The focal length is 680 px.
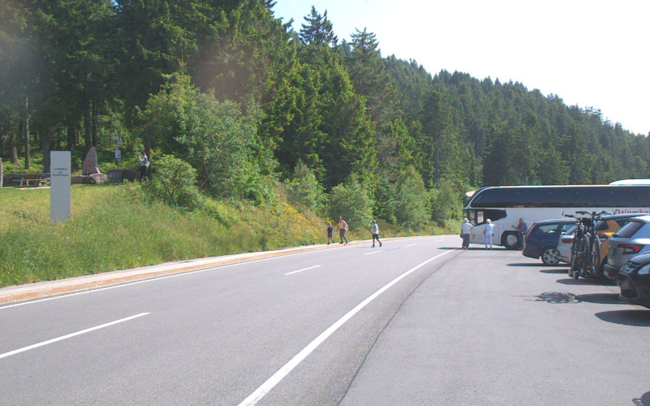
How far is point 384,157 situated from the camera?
78365mm

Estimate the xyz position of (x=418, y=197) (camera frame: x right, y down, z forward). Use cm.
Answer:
(1089, -65, 7883)

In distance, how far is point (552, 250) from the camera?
22.5m

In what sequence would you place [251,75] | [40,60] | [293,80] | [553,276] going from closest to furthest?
[553,276]
[251,75]
[40,60]
[293,80]

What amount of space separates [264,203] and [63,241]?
23.7 metres

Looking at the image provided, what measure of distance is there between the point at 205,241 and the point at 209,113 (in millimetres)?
9273

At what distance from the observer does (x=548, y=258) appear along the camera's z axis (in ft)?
73.6

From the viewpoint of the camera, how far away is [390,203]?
247 feet

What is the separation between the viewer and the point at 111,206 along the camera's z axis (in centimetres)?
2854

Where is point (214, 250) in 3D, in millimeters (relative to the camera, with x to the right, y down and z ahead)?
(-4895, 1999, 30217)

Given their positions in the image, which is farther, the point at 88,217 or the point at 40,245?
the point at 88,217

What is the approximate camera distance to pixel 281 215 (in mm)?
44406

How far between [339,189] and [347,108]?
11671 mm

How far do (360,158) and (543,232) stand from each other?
4305 centimetres

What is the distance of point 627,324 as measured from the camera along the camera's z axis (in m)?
9.32

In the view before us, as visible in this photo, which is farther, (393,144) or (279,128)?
(393,144)

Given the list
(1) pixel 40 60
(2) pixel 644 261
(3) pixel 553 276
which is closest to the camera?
(2) pixel 644 261

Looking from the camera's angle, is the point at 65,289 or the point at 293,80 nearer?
the point at 65,289

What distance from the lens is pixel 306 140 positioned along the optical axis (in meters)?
64.9

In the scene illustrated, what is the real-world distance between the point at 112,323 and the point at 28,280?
9.14 metres

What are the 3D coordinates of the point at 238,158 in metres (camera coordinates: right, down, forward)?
(-4.62, -2.30, 36.61)

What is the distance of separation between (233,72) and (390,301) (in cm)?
3759

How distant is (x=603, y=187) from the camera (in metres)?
35.9
